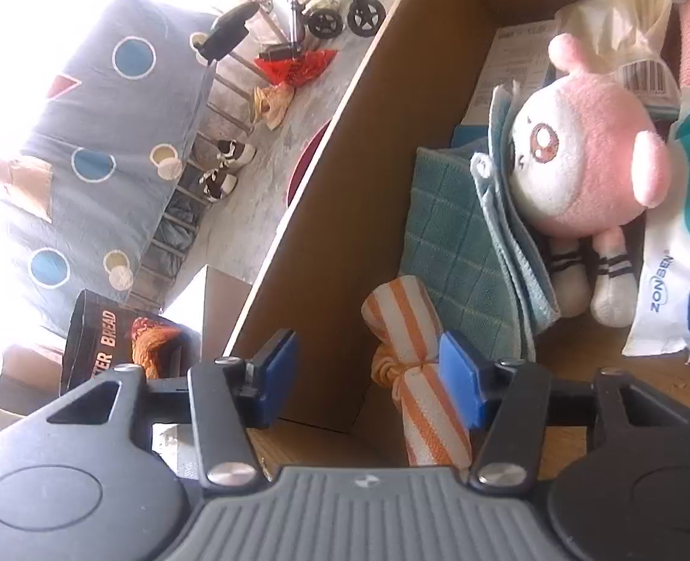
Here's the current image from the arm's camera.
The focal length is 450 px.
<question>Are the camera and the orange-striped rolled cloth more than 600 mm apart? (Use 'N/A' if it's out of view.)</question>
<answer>No.</answer>
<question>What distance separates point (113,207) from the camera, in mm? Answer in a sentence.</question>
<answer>The camera's distance to point (113,207) comes out to 2021 mm.</answer>
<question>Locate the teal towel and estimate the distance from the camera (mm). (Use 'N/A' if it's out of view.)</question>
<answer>(454,252), 303 mm</answer>
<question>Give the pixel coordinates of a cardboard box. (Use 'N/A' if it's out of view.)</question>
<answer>(484,43)</answer>
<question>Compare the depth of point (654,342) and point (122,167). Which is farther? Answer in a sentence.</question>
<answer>Of point (654,342) and point (122,167), the camera is farther from point (122,167).</answer>
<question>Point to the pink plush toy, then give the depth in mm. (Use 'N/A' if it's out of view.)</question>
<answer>(575,153), 188 mm</answer>
